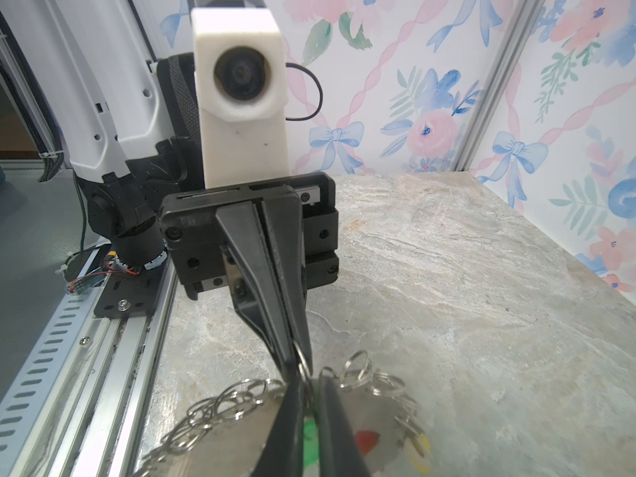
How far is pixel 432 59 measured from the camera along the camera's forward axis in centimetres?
62.6

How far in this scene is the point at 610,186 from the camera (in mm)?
491

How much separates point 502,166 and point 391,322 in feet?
1.84

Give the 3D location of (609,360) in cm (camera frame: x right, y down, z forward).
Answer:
(38.0, 14.8, 36.1)

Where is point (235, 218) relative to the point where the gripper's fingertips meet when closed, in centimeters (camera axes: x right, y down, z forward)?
(-3.7, -5.9, 3.7)

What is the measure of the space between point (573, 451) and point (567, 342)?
0.14 meters

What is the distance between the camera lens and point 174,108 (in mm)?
210

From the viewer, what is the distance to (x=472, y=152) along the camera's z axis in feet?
2.52

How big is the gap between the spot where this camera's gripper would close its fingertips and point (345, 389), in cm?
1.8

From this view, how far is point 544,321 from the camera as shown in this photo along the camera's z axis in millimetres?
398

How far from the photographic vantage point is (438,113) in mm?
709

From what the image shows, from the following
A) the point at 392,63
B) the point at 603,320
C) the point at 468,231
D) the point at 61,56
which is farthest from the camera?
the point at 392,63

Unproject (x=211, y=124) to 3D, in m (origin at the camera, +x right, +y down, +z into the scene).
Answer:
(-0.053, -0.053, 0.132)

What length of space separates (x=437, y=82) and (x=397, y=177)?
228mm

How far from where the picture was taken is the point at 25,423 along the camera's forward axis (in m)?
0.24

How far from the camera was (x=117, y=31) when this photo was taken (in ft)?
0.66

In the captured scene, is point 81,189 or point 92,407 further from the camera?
point 81,189

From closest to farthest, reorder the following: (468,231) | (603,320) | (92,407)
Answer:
(92,407), (603,320), (468,231)

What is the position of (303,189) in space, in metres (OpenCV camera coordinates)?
(-0.010, -0.028, 0.167)

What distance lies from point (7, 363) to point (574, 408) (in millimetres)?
628

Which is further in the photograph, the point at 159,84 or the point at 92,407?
the point at 92,407

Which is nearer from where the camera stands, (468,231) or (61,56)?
(61,56)

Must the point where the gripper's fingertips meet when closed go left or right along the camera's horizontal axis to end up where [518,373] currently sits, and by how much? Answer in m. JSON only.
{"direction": "right", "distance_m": 0.248}

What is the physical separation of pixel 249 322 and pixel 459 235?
506 mm

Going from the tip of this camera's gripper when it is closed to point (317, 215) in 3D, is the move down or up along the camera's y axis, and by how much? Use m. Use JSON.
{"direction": "up", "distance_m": 0.064}

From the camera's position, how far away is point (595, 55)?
50.5 cm

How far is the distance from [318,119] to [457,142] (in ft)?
1.35
